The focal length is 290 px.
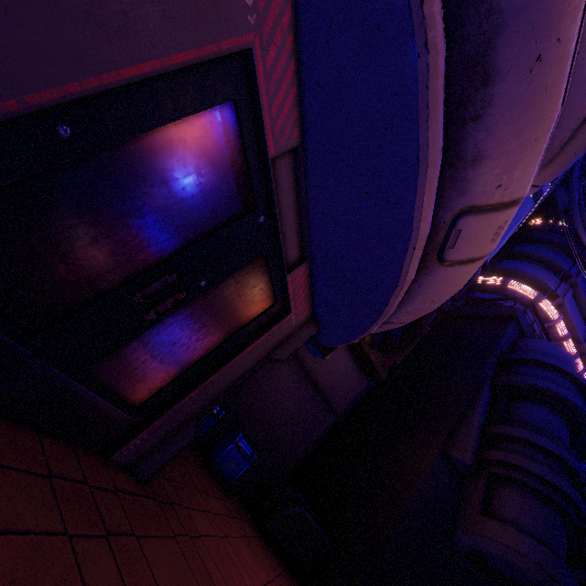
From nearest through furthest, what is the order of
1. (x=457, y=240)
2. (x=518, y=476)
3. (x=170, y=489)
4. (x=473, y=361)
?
(x=457, y=240) < (x=170, y=489) < (x=518, y=476) < (x=473, y=361)

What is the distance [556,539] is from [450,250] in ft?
32.1

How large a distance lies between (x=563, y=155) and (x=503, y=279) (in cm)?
2186

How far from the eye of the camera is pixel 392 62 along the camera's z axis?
5.38 feet

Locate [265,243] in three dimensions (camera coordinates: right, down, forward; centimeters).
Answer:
(-29, -51, 299)

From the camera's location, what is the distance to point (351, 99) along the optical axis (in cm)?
195

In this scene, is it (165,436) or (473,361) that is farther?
(473,361)

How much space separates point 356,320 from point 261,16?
2852mm

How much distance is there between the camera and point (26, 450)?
2.06 meters

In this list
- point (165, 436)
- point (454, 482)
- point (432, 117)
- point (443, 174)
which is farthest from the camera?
point (454, 482)

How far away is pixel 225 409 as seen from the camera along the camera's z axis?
915 centimetres

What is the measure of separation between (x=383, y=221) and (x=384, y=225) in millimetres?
41

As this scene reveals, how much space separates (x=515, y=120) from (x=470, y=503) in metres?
10.5

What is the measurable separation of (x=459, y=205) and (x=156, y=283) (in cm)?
251

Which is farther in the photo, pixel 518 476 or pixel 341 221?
pixel 518 476

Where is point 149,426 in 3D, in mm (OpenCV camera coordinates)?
(-1544, 1435, 3156)

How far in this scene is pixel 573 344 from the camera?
22.6m

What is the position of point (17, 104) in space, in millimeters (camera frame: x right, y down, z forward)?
(-1216, -832, 1295)

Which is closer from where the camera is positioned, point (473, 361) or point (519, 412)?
point (519, 412)

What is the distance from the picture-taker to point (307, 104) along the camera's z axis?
2.25 metres

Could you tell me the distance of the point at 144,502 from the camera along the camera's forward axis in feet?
10.3

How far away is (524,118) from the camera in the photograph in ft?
6.34

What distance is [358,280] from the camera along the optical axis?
3053mm
